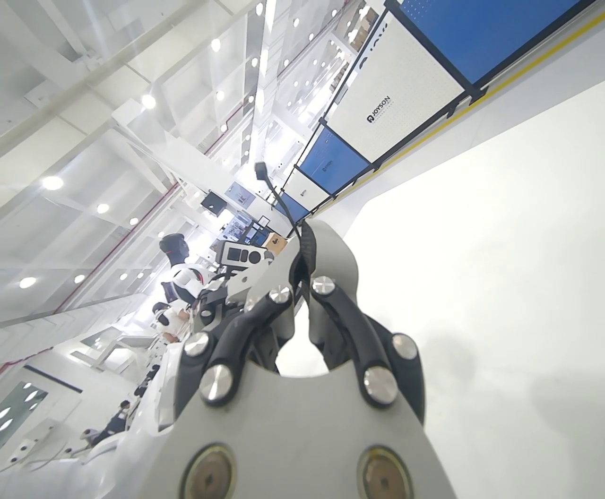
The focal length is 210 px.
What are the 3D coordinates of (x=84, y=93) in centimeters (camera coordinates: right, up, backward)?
(-324.4, 197.9, -293.2)

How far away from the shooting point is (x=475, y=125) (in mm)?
1787

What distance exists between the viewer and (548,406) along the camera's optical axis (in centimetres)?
15.1

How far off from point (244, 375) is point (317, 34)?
7776 mm

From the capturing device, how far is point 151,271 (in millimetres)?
5787

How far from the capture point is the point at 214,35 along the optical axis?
11.609ft

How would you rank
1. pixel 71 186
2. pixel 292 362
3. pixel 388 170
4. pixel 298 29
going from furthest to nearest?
1. pixel 298 29
2. pixel 71 186
3. pixel 388 170
4. pixel 292 362

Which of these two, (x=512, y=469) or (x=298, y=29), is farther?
(x=298, y=29)

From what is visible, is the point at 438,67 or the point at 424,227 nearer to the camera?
the point at 424,227

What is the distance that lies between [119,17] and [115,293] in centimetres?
571.2

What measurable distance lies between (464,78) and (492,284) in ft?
8.479

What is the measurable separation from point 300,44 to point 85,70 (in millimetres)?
4700

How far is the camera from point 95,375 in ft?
12.809

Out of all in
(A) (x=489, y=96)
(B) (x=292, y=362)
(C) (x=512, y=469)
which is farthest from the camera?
(A) (x=489, y=96)

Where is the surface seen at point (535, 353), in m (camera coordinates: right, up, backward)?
(0.180, -0.098, -0.173)

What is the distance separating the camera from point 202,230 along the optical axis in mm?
5688

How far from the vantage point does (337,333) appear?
0.258 ft

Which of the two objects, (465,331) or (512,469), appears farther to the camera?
(465,331)

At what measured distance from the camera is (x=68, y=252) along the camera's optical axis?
411.8 centimetres

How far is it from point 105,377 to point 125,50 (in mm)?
5547

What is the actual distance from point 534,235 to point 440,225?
13.4 centimetres

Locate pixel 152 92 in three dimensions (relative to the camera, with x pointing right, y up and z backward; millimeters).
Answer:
(-2751, 2392, -3548)

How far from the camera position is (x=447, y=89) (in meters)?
2.081
